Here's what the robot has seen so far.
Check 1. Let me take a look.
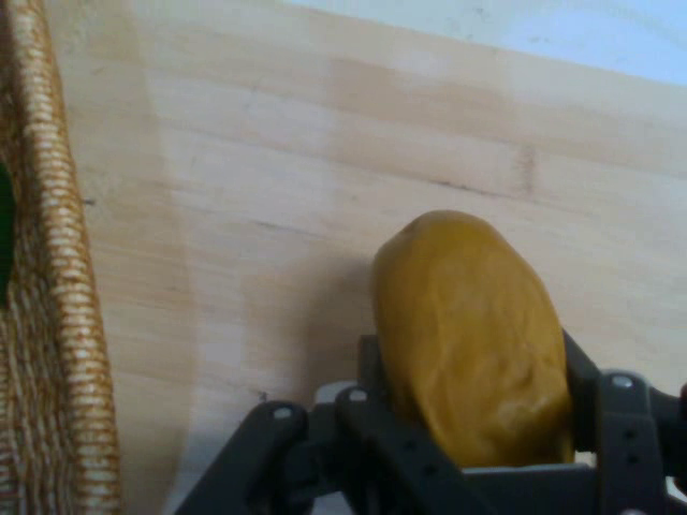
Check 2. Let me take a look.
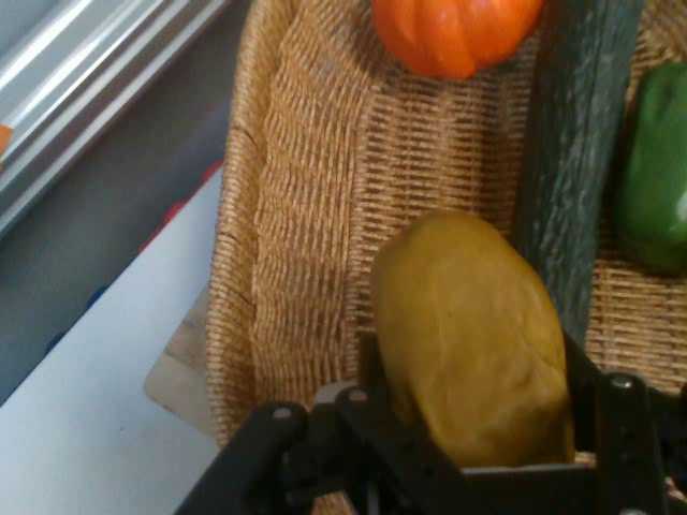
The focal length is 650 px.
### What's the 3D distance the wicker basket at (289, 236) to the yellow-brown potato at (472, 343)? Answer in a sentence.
Measured point to point, the wicker basket at (289, 236) and the yellow-brown potato at (472, 343) are 16.5 cm apart.

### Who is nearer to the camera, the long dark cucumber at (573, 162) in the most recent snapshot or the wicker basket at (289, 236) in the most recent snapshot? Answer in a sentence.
Of the long dark cucumber at (573, 162) in the most recent snapshot and the wicker basket at (289, 236) in the most recent snapshot, nearest the camera position is the long dark cucumber.

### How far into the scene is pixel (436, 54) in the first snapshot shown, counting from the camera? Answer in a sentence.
Pixel (436, 54) in the first snapshot shown sits 27.3 cm from the camera.

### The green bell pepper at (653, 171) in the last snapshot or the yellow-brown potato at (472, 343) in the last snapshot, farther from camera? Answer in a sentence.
Of the green bell pepper at (653, 171) in the last snapshot and the yellow-brown potato at (472, 343) in the last snapshot, the one farther from the camera is the green bell pepper.

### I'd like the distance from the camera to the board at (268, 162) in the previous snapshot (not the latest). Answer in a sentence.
The board at (268, 162) in the previous snapshot (not the latest) has a depth from the camera of 25.0 cm.

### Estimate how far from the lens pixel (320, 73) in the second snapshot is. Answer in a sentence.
The distance between the lens and pixel (320, 73) in the second snapshot is 33.0 cm.

